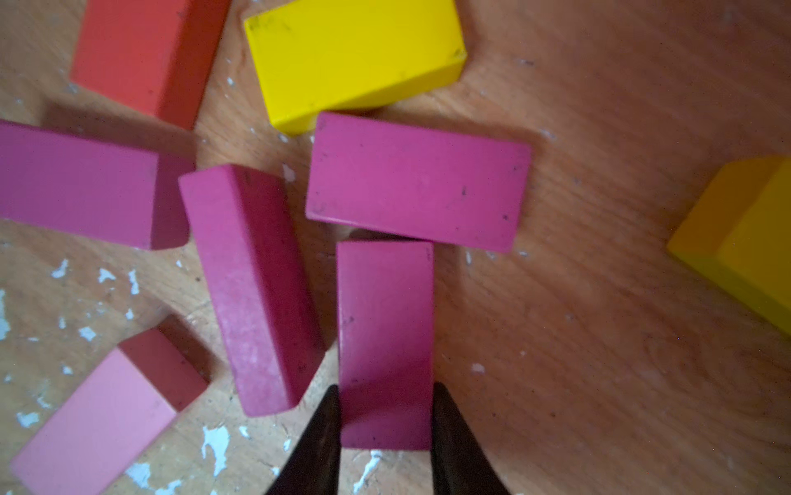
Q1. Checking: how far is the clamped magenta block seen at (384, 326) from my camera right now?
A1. 3.2 in.

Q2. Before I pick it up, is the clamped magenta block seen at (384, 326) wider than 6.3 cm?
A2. No.

